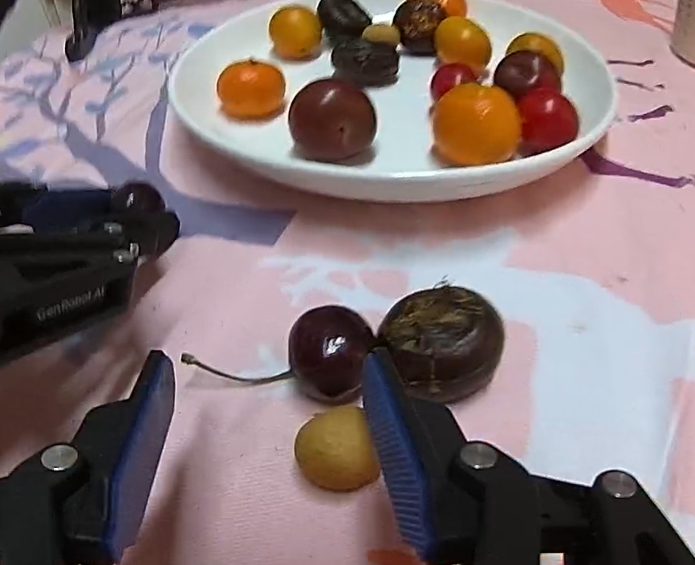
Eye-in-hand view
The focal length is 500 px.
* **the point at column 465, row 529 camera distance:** 7 cm
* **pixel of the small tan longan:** column 336, row 449
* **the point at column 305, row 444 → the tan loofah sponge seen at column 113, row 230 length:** no tan loofah sponge in view
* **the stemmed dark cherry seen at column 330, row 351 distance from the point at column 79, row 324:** 7 cm
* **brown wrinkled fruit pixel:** column 442, row 343
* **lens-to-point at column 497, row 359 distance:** 15 cm
